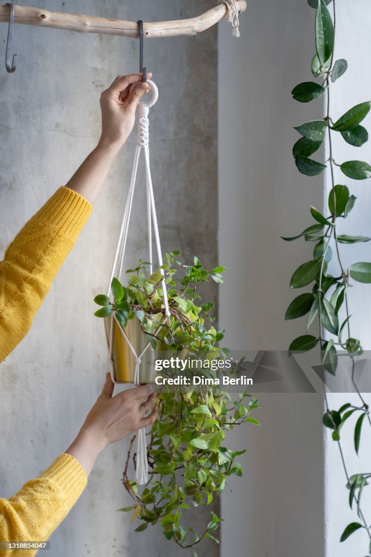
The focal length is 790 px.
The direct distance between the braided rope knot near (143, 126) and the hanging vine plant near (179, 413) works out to 0.5 m.
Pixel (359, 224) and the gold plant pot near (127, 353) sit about 0.5 m from each other.
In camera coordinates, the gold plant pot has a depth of 1.4 m.
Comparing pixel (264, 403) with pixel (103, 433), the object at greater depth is pixel (264, 403).
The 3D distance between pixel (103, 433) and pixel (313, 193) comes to 0.6 m.
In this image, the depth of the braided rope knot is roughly 1.5 m.
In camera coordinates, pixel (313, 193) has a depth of 1.6 m.
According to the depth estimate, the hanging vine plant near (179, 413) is 1.5 m from the camera.
